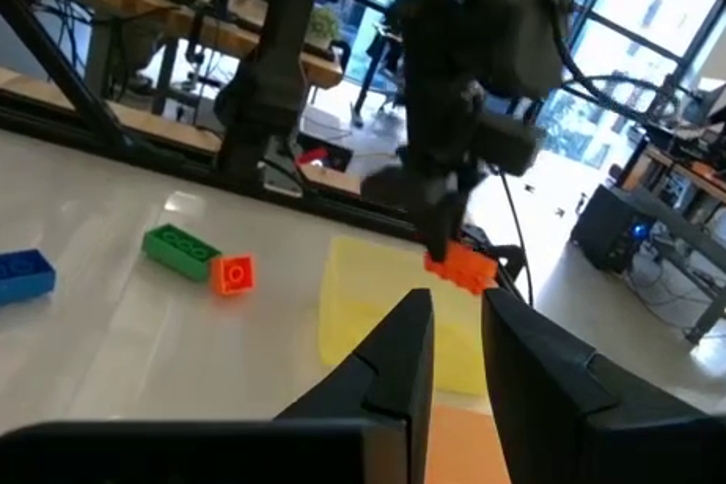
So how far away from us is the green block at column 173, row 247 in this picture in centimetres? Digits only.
45.9
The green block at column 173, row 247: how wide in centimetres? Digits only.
3.4
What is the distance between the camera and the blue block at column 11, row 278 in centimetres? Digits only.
35.3
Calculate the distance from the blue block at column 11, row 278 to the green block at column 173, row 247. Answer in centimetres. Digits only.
12.5
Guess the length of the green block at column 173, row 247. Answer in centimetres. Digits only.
6.6
